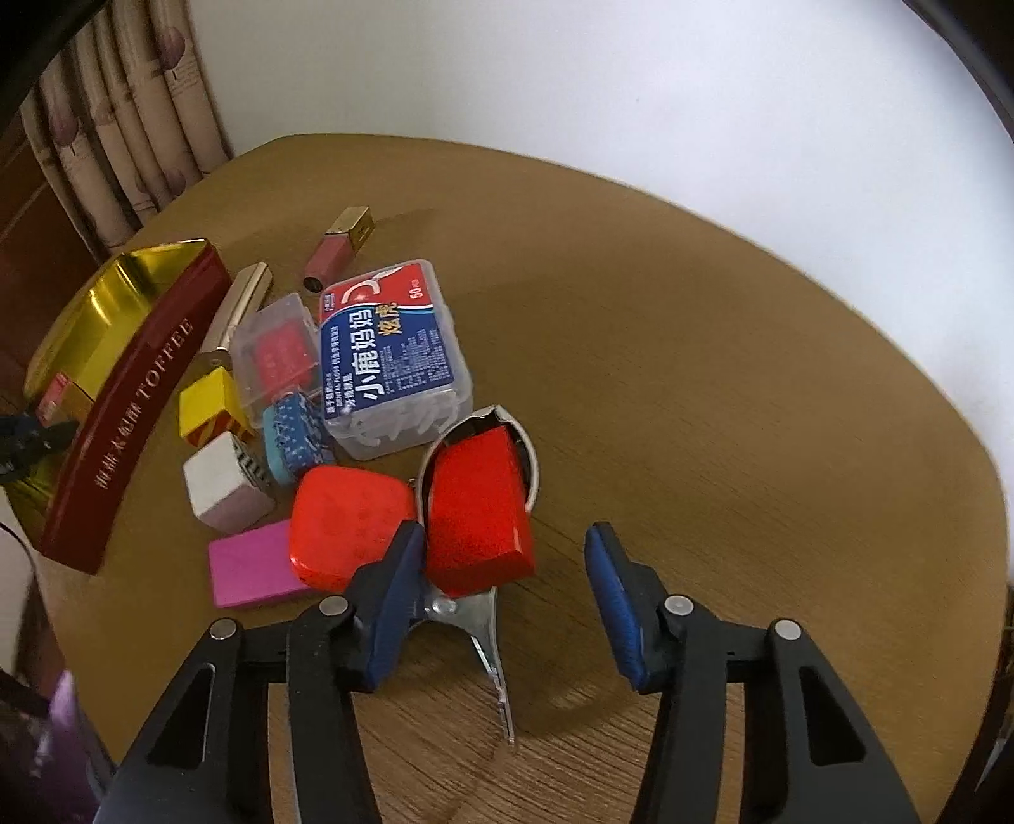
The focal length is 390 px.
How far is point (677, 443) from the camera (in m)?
0.168
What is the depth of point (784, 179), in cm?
20.0
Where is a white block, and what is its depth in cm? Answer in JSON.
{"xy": [227, 482], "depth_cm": 12.7}
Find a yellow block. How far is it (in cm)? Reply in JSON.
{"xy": [209, 404], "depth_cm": 14.1}
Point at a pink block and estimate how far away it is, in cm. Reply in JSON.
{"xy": [251, 570], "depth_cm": 12.6}
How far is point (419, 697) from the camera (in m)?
0.121
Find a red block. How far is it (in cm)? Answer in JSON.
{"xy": [476, 525], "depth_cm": 11.5}
